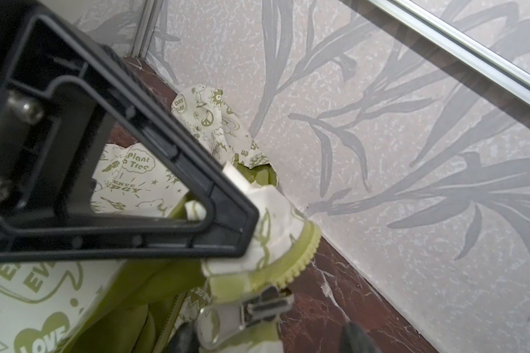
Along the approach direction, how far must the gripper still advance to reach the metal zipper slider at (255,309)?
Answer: 0.2 inches
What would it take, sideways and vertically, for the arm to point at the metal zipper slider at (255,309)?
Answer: 0.1 inches left / 0.2 inches up
